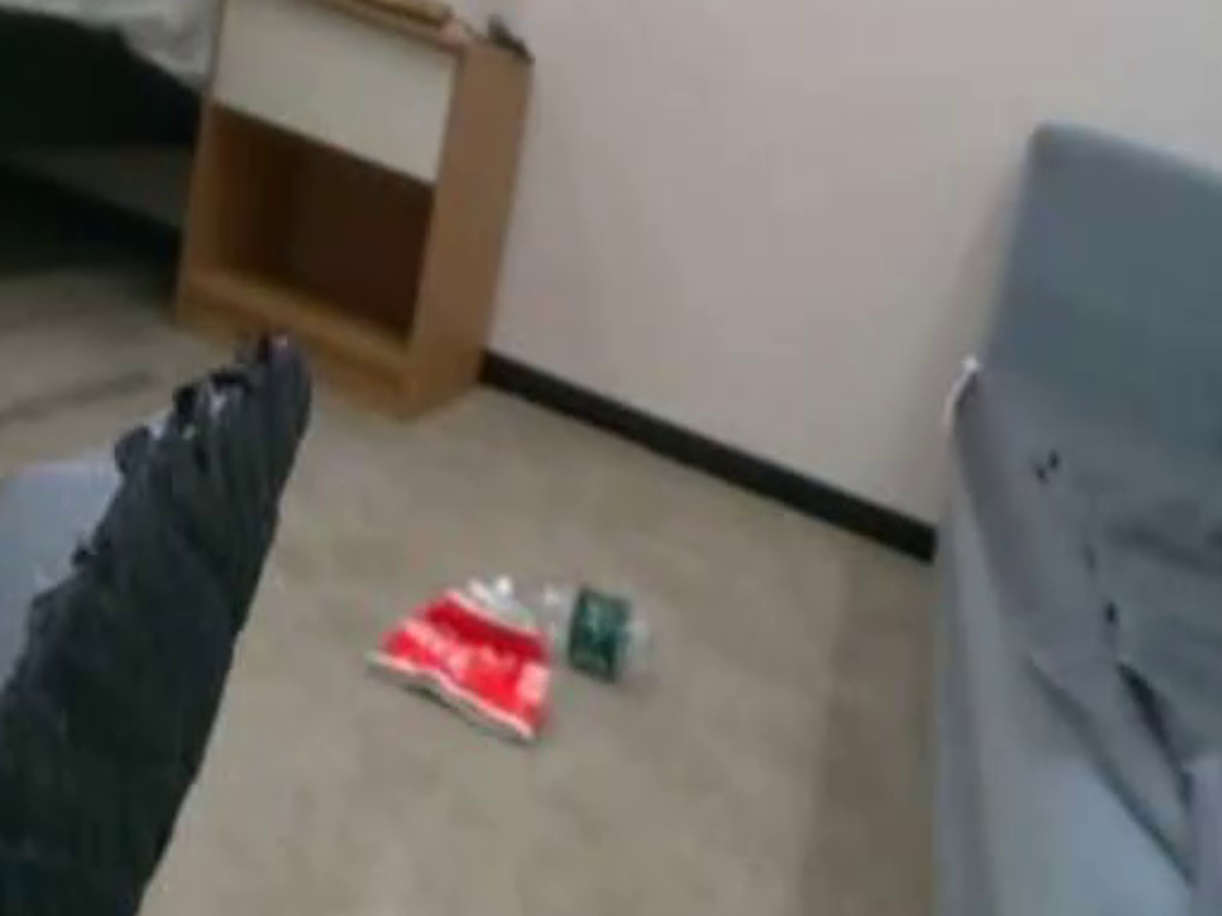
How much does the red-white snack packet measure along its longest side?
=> close to 159 mm
